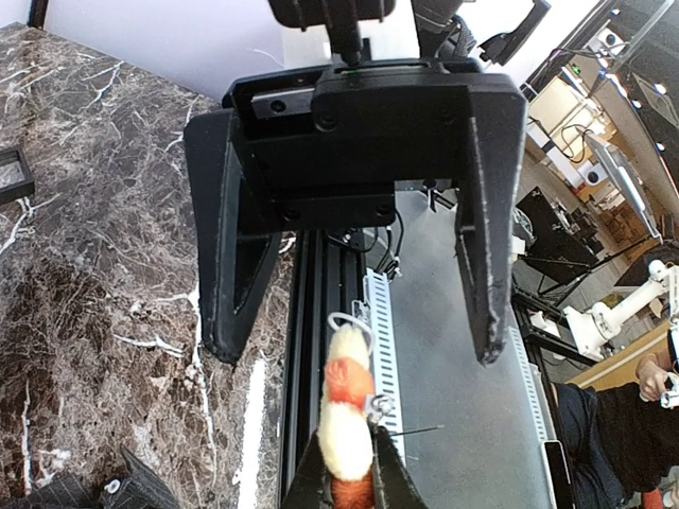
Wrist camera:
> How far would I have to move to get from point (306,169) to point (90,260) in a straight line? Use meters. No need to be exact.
Somewhere around 0.30 m.
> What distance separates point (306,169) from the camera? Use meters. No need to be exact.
Maybe 0.15 m.
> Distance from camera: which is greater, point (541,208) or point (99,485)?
I think point (541,208).
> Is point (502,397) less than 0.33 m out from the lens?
no
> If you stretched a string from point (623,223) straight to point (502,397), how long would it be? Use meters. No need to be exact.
About 5.35 m.
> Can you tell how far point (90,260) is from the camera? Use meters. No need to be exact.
0.32 m.
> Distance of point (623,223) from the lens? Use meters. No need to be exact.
Point (623,223) sits about 4.14 m away.
